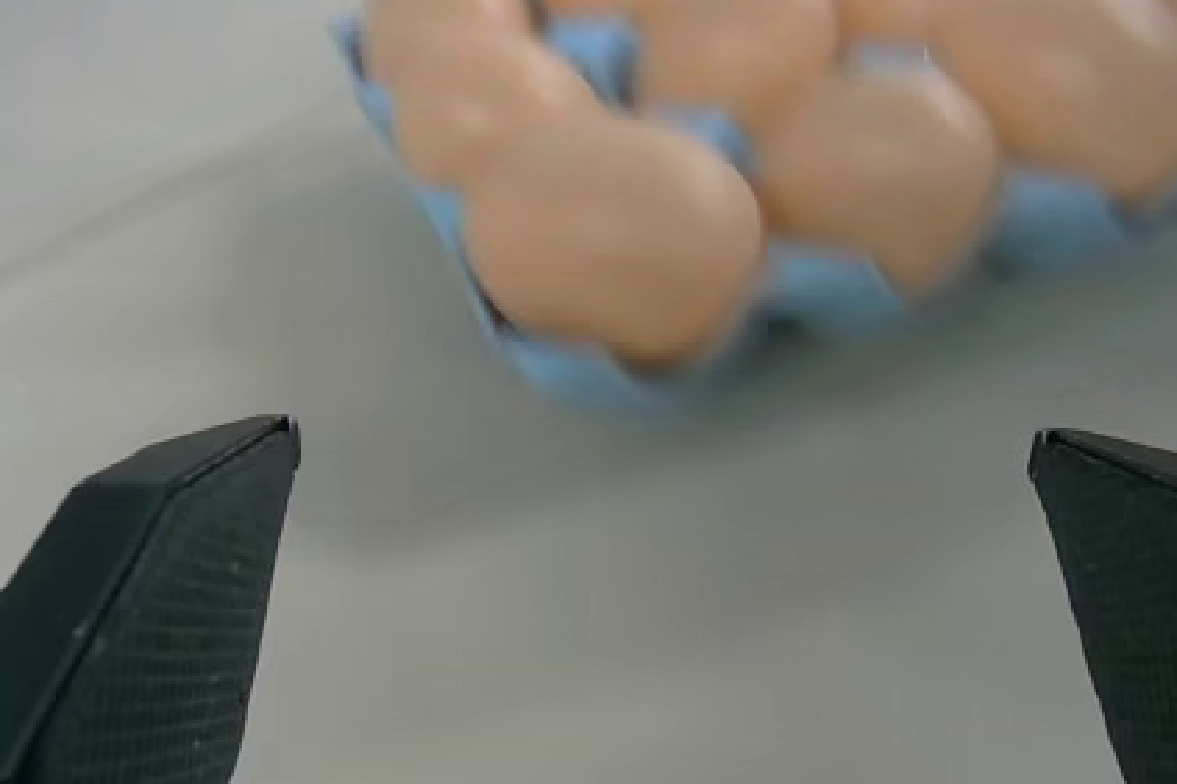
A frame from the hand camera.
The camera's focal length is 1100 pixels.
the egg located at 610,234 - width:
2 in.
